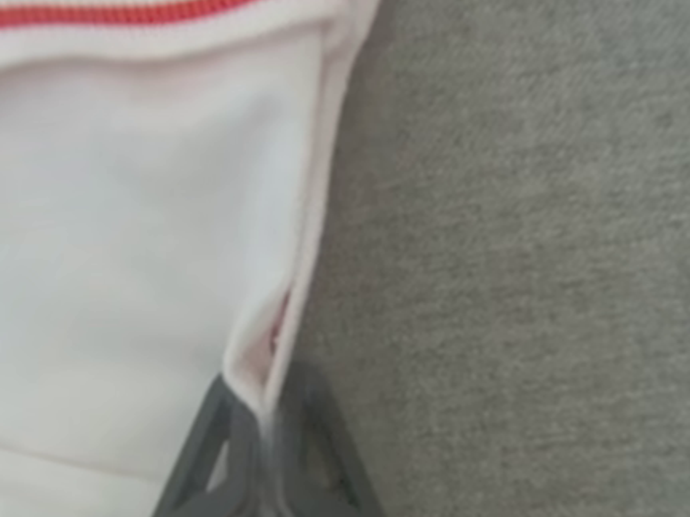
Q1. What's the distance to the spot at pixel 146,334 from the camera position, in metres? Round it. Answer in JSON.
A1. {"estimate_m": 0.10}

Q2. Checking: how far is the spot at pixel 146,334 from the spot at pixel 495,307, in metres? Round it. Answer in JSON.
A2. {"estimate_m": 0.04}

Q3. Range to the spot at pixel 681,160, in metres? Round it. Answer in JSON.
A3. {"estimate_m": 0.10}

Q4. Measure how far the spot at pixel 176,323 and the spot at pixel 452,47 are from each other. Answer in metres. Round it. Answer in JSON.
A4. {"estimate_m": 0.05}

Q5. Check whether the distance from the camera to the spot at pixel 176,323 exceeds 0.041 m. Answer in JSON.
A5. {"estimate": true}

